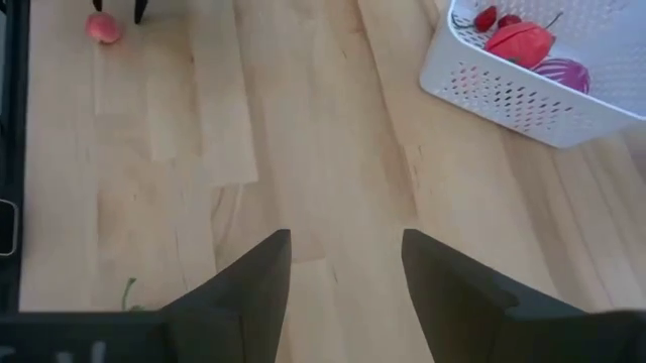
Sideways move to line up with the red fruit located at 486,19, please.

Looks like 17.3 cm right.

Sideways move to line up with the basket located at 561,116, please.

Looks like 20.3 cm right.

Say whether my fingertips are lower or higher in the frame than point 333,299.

In the frame, the fingertips appear higher than point 333,299.

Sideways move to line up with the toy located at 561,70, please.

Looks like 22.2 cm right.

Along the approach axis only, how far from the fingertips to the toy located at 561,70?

That'd be 23.6 cm.

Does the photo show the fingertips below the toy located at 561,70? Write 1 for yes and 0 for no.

1.

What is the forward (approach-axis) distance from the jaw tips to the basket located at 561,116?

Roughly 19.5 cm.

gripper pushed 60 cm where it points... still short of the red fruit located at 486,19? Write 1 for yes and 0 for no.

0

